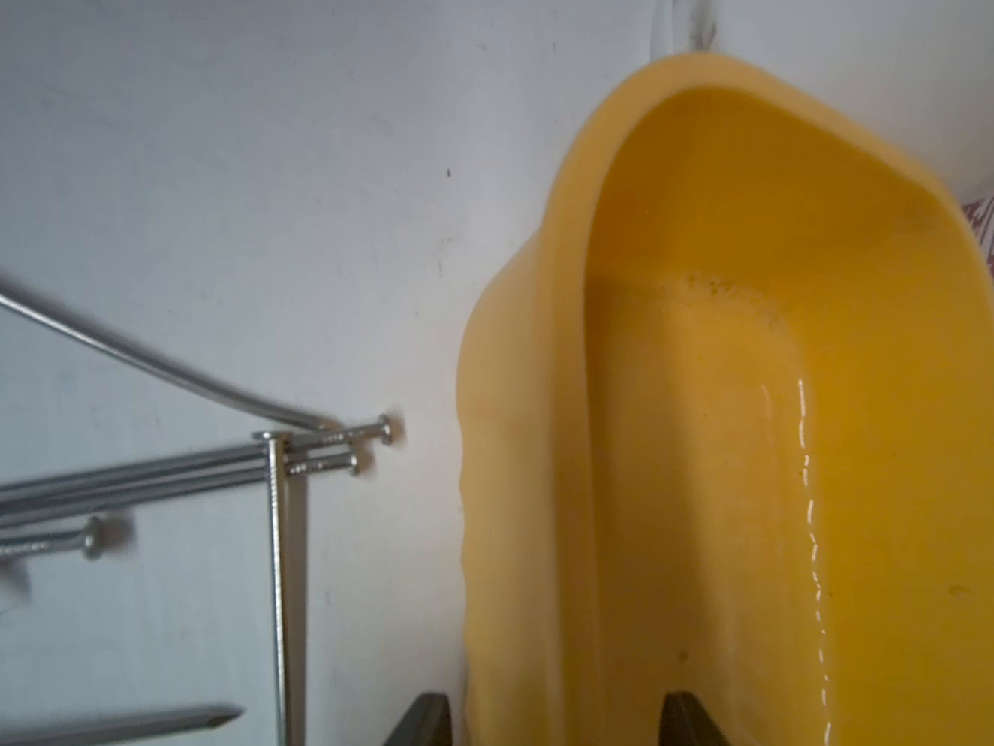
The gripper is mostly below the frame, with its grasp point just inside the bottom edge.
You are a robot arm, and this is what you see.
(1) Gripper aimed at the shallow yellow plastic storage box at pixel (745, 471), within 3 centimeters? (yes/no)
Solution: No.
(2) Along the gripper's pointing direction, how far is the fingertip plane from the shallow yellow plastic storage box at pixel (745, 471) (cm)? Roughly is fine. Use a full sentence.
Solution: In the gripper's forward direction, the gap from the tips to the shallow yellow plastic storage box at pixel (745, 471) measures 9 centimeters.
